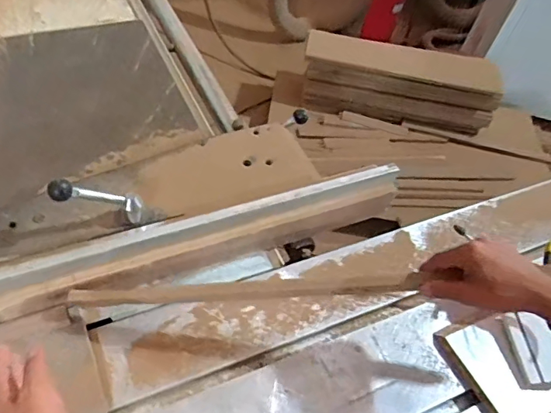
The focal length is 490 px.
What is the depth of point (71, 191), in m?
0.644
